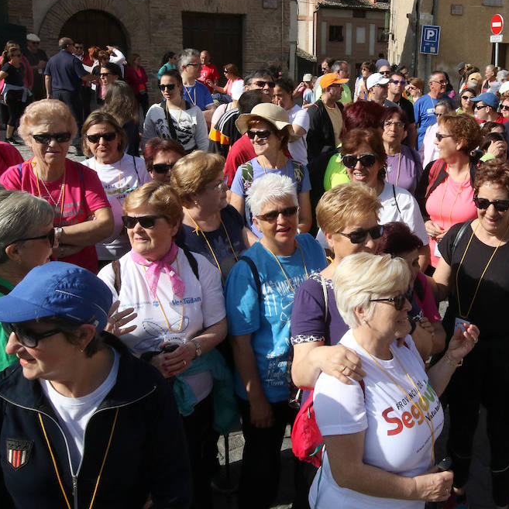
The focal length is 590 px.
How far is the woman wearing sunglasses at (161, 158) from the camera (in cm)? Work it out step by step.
Edges: (164, 138), (164, 183)
True span ≈ 30.3 cm
Span in pixels = 183 - 138 = 45 px
Depth = focal length · true span / span in pixels = 590 · 30.3 / 45 = 397.3 cm
